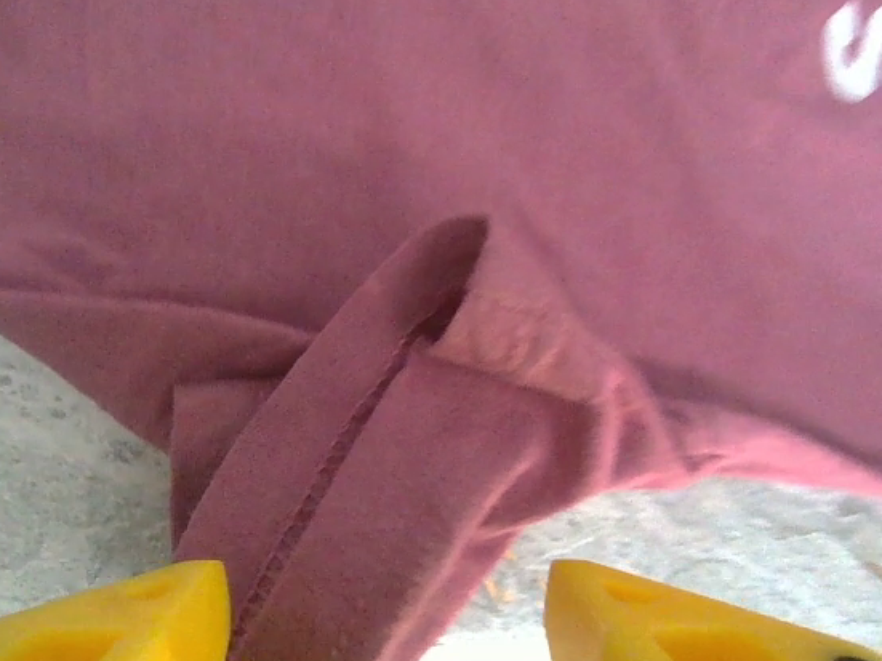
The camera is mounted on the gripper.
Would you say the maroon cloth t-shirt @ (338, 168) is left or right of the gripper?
left
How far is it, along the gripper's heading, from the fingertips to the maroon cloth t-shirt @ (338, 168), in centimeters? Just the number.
7.7
